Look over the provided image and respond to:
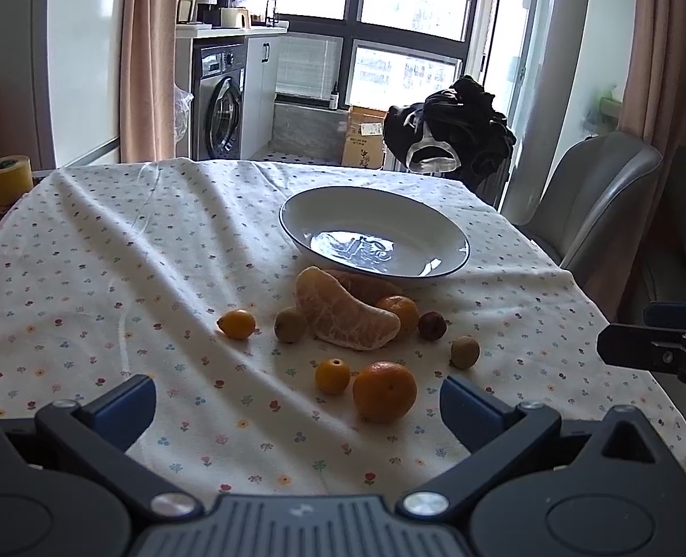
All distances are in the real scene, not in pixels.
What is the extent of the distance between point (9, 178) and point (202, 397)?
0.45m

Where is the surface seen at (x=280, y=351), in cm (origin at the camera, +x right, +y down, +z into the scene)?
(-4.9, 5.8, 33.7)

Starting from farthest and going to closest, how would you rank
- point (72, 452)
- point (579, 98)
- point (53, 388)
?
point (579, 98), point (53, 388), point (72, 452)

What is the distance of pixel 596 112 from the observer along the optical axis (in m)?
1.26

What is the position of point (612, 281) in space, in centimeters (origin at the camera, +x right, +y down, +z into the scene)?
(94.6, 1.4, 129.7)

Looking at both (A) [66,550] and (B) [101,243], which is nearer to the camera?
(A) [66,550]

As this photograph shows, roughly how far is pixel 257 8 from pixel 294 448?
9.704 ft

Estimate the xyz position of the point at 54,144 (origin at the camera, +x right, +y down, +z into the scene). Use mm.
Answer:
(-733, -351, 890)

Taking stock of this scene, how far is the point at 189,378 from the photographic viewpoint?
11.57 inches

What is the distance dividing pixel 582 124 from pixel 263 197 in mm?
1290

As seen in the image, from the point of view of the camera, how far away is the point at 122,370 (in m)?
0.29

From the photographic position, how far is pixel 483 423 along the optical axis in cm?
10.7

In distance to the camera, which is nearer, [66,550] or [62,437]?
[66,550]

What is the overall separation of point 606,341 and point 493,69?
222.9cm

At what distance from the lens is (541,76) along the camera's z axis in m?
1.25

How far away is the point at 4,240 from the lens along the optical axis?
1.223 ft

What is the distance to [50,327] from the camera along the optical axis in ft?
0.98

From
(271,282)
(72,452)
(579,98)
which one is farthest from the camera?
(579,98)

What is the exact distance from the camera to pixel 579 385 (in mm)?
353

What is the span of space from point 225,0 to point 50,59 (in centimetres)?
216.0

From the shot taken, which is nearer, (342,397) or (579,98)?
(342,397)

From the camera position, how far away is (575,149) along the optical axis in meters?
1.25

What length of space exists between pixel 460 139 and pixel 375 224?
0.97m
